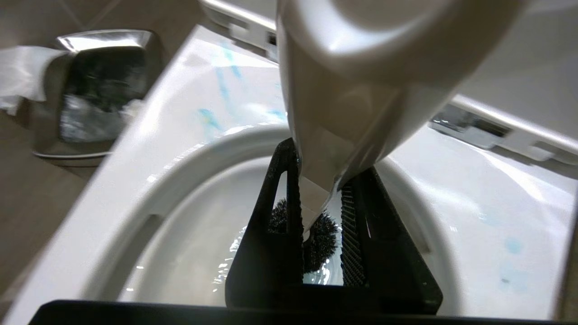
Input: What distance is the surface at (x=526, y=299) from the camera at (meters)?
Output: 0.223 meters.
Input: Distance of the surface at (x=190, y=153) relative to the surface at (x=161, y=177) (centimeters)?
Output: It's about 3.2 centimeters.
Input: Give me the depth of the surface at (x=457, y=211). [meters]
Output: I'd say 0.246 meters.
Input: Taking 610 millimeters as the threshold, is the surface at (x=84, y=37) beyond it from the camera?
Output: Nope.
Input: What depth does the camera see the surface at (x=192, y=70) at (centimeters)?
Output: Approximately 29.0 centimeters.
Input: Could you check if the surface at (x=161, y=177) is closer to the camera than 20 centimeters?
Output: Nope.
